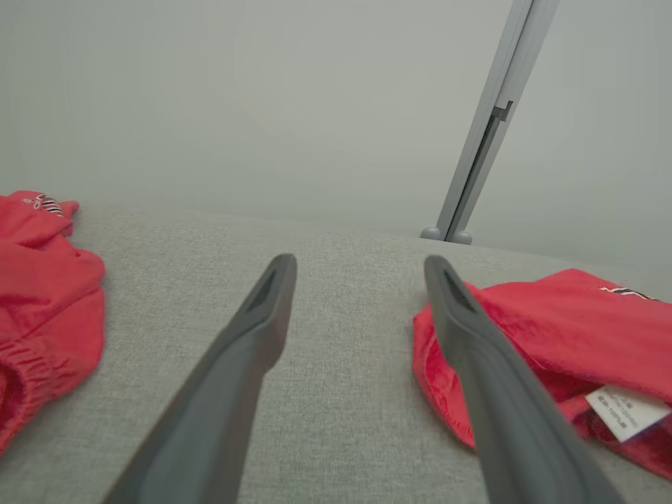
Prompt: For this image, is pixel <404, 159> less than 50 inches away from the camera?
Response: Yes.

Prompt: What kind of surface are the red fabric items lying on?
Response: A flat, grey, fabric-like surface

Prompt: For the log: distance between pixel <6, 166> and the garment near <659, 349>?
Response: ~36.8 inches.

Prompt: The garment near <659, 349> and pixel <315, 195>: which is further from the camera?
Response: Pixel <315, 195>.

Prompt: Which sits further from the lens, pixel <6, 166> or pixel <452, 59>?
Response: Pixel <6, 166>.

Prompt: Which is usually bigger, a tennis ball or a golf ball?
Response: A tennis ball

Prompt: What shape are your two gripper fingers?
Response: Long and narrow with rounded tips

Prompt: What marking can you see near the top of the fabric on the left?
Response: Black and white stripes

